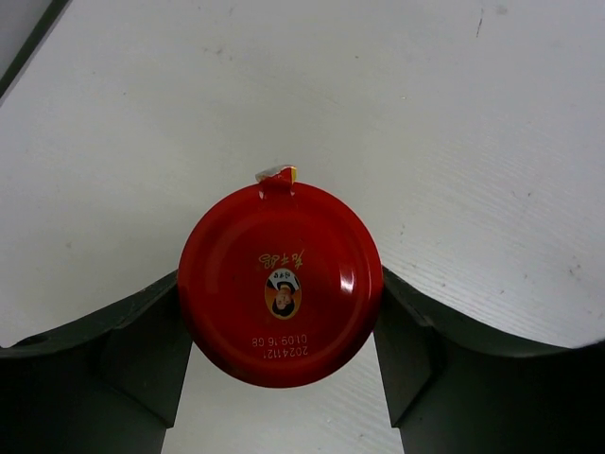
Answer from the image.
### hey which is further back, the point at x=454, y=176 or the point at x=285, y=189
The point at x=454, y=176

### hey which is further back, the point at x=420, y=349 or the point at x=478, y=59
The point at x=478, y=59

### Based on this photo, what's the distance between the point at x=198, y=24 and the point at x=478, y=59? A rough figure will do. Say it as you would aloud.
Twenty-one centimetres

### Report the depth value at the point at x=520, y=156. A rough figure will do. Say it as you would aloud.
Twenty-six centimetres

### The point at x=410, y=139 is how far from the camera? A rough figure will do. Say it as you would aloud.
Twenty-six centimetres

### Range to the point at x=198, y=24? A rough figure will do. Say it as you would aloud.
Twenty-eight centimetres

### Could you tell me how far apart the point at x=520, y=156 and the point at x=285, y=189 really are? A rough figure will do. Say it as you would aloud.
Twenty-two centimetres

